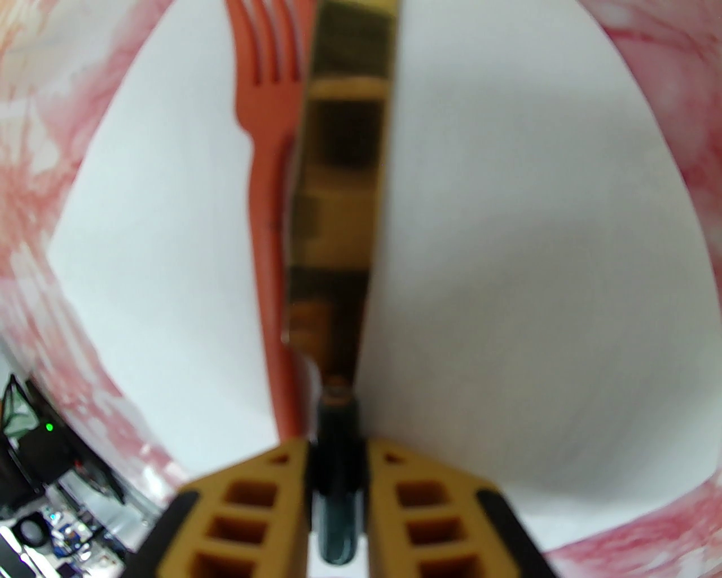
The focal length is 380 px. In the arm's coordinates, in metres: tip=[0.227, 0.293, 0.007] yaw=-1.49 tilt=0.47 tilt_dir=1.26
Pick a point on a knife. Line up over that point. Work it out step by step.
Knife: pixel (343, 226)
Spot straight below the gripper: (347, 459)
Offset right in the picture: about 0.001 m
Offset up in the picture: about 0.061 m
Picture right, in the arm's axes = (cos(yaw), sin(yaw)) = (cos(-1.49), sin(-1.49)) = (0.081, -0.997)
Picture up, in the arm's axes = (-sin(yaw), cos(yaw)) = (0.997, 0.081)
Move = offset right * picture right + offset up * picture up = 0.001 * (0.081, -0.997) + 0.061 * (0.997, 0.081) = (0.061, 0.004) m
New position = tip + move = (0.227, 0.293) + (0.061, 0.004) = (0.288, 0.297) m
Length of the move = sqrt(0.061^2 + 0.004^2) = 0.061 m
Lined up already (within 0.02 m)? 0.061 >= 0.02, so no
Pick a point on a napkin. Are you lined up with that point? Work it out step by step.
Napkin: pixel (508, 281)
Spot straight below the gripper: (347, 459)
Offset right in the picture: about 0.031 m
Offset up in the picture: about 0.052 m
Picture right, in the arm's axes = (cos(yaw), sin(yaw)) = (cos(-1.49), sin(-1.49)) = (0.081, -0.997)
Picture up, in the arm's axes = (-sin(yaw), cos(yaw)) = (0.997, 0.081)
Move = offset right * picture right + offset up * picture up = 0.031 * (0.081, -0.997) + 0.052 * (0.997, 0.081) = (0.054, -0.027) m
New position = tip + move = (0.227, 0.293) + (0.054, -0.027) = (0.281, 0.266) m
Length of the move = sqrt(0.054^2 + (-0.027)^2) = 0.060 m
Lined up (within 0.02 m)? 0.060 >= 0.02, so no
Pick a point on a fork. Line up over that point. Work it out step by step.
Fork: pixel (271, 226)
Spot straight below the gripper: (347, 459)
Offset right in the picture: about -0.016 m
Offset up in the picture: about 0.060 m
Picture right, in the arm's axes = (cos(yaw), sin(yaw)) = (cos(-1.49), sin(-1.49)) = (0.081, -0.997)
Picture up, in the arm's axes = (-sin(yaw), cos(yaw)) = (0.997, 0.081)
Move = offset right * picture right + offset up * picture up = -0.016 * (0.081, -0.997) + 0.060 * (0.997, 0.081) = (0.059, 0.021) m
New position = tip + move = (0.227, 0.293) + (0.059, 0.021) = (0.286, 0.314) m
Length of the move = sqrt(0.059^2 + 0.021^2) = 0.063 m
Lined up already (within 0.02 m)? 0.063 >= 0.02, so no
